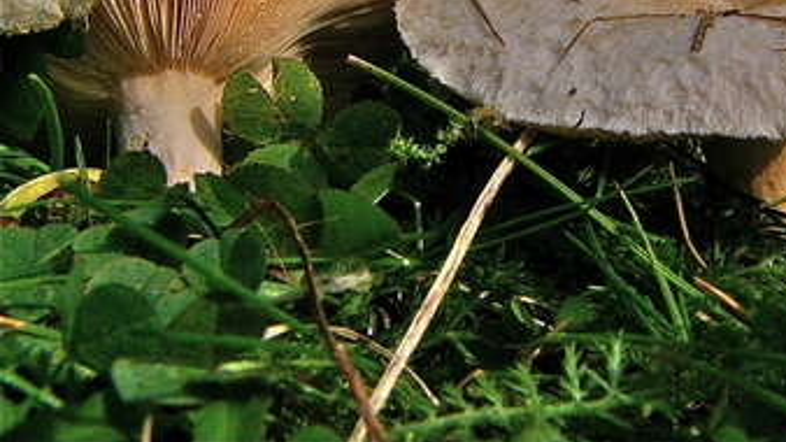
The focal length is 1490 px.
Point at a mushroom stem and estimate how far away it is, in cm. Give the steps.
Pixel: (173, 122)
Opposite edges: (136, 75), (217, 173)
Size in the image = √((217 - 136)² + (173 - 75)²) = 127 px
True size ≈ 2.0 cm
Depth = focal length × true size / size in the image = 1490 × 2.0 / 127 = 23.5 cm
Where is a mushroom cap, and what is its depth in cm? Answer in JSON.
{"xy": [726, 8], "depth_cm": 22.7}
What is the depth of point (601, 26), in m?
0.212
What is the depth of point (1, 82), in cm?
22.3
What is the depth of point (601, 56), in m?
0.206
